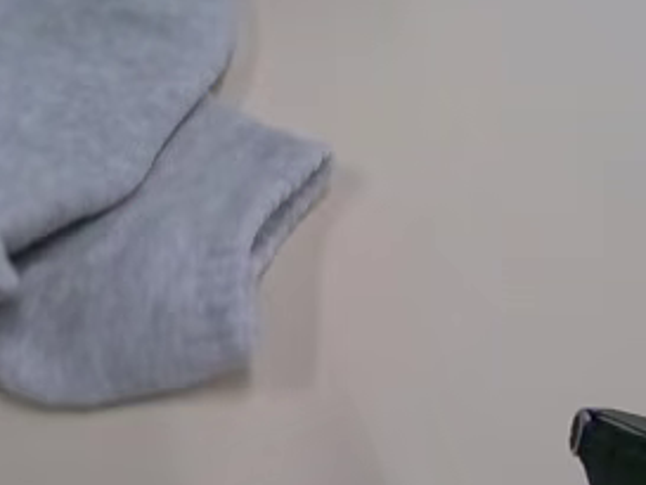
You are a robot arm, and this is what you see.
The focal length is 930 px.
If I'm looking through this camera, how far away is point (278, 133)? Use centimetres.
Looks like 23.1 cm.
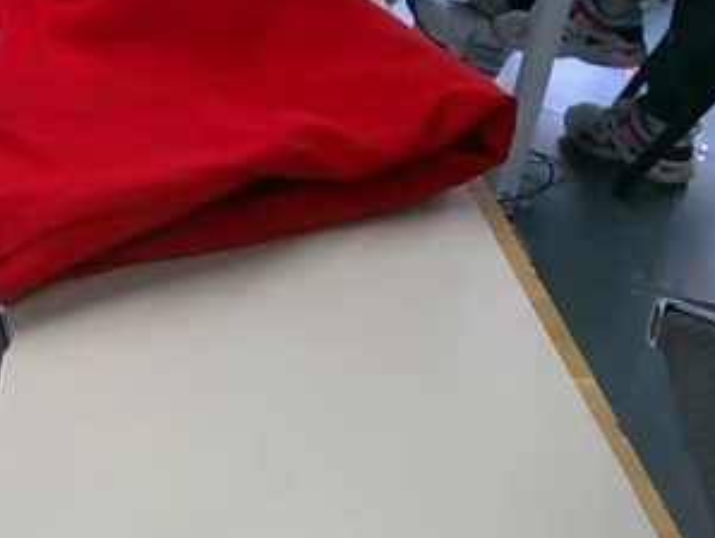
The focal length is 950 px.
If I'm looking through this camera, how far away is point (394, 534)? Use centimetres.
Looks like 22.2 cm.
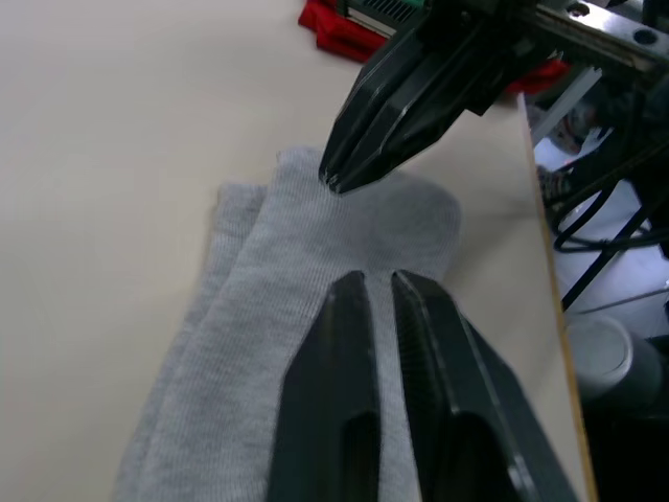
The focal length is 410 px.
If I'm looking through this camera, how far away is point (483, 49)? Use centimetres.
Looks like 13.2 cm.
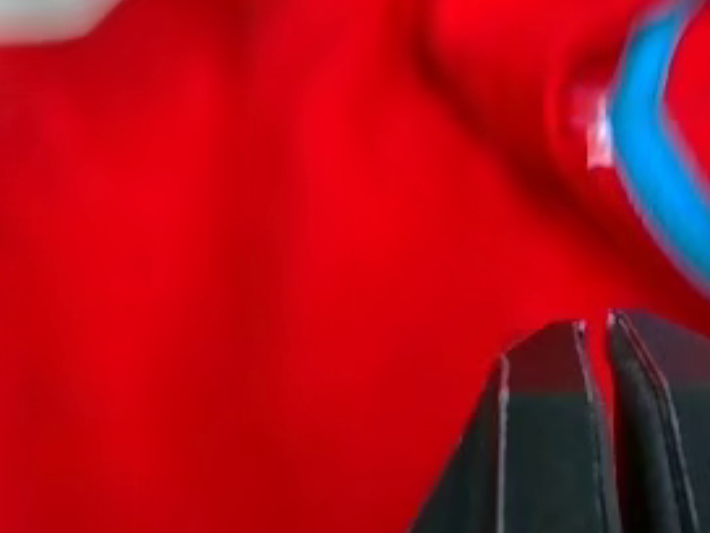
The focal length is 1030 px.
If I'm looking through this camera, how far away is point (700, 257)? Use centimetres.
Looks like 17.7 cm.
